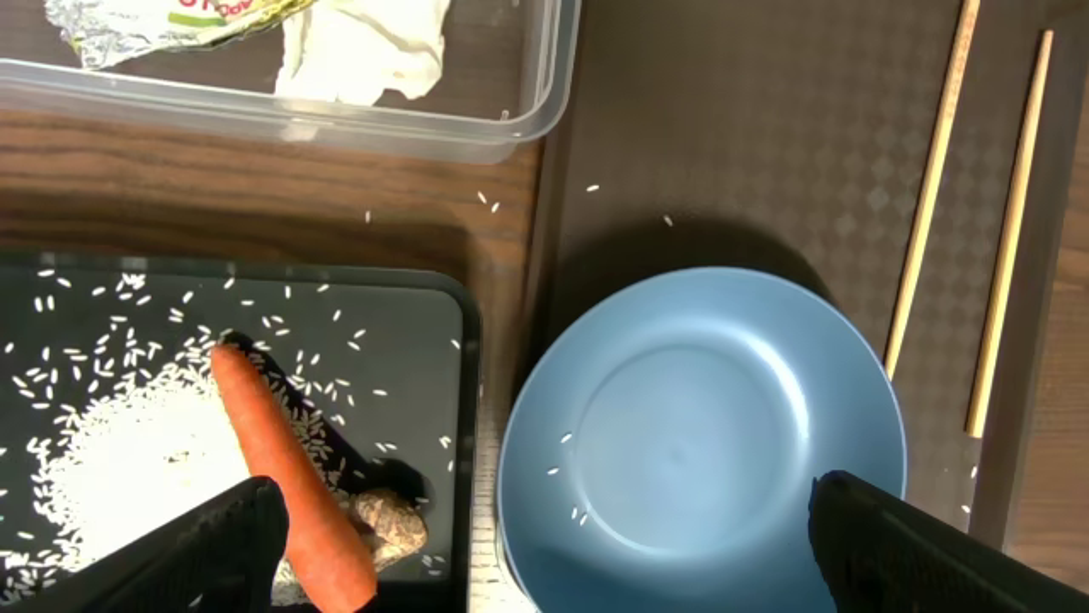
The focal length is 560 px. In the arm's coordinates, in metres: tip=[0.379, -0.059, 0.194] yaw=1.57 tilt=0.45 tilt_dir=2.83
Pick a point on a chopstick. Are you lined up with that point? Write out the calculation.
Chopstick: pixel (1030, 125)
Where the gripper would land: (491, 360)
Offset right in the picture: about 0.316 m
Offset up in the picture: about 0.137 m
Picture right, in the arm's axes = (cos(yaw), sin(yaw)) = (cos(1.57), sin(1.57)) = (0.001, 1.000)
Picture up, in the arm's axes = (-sin(yaw), cos(yaw)) = (-1.000, 0.001)
Move = offset right * picture right + offset up * picture up = 0.316 * (0.001, 1.000) + 0.137 * (-1.000, 0.001) = (-0.137, 0.316) m
New position = tip + move = (0.379, -0.059) + (-0.137, 0.316) = (0.242, 0.257) m
Distance to move = sqrt((-0.137)^2 + 0.316^2) = 0.344 m
Lined up (within 0.02 m)? 0.344 >= 0.02, so no
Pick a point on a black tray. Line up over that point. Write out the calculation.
Black tray: pixel (414, 309)
Where the gripper would land: (491, 360)
Offset right in the picture: about -0.040 m
Offset up in the picture: about 0.027 m
Picture right, in the arm's axes = (cos(yaw), sin(yaw)) = (cos(1.57), sin(1.57)) = (0.001, 1.000)
Picture up, in the arm's axes = (-sin(yaw), cos(yaw)) = (-1.000, 0.001)
Move = offset right * picture right + offset up * picture up = -0.040 * (0.001, 1.000) + 0.027 * (-1.000, 0.001) = (-0.027, -0.040) m
New position = tip + move = (0.379, -0.059) + (-0.027, -0.040) = (0.352, -0.099) m
Distance to move = sqrt((-0.027)^2 + (-0.040)^2) = 0.048 m
Lined up already (within 0.02 m)? 0.048 >= 0.02, so no
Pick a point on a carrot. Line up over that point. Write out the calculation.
Carrot: pixel (327, 550)
Where the gripper would land: (491, 360)
Offset right in the picture: about -0.074 m
Offset up in the picture: about -0.078 m
Picture right, in the arm's axes = (cos(yaw), sin(yaw)) = (cos(1.57), sin(1.57)) = (0.001, 1.000)
Picture up, in the arm's axes = (-sin(yaw), cos(yaw)) = (-1.000, 0.001)
Move = offset right * picture right + offset up * picture up = -0.074 * (0.001, 1.000) + (-0.078) * (-1.000, 0.001) = (0.078, -0.074) m
New position = tip + move = (0.379, -0.059) + (0.078, -0.074) = (0.457, -0.133) m
Distance to move = sqrt(0.078^2 + (-0.074)^2) = 0.108 m
Lined up already (within 0.02 m)? 0.108 >= 0.02, so no
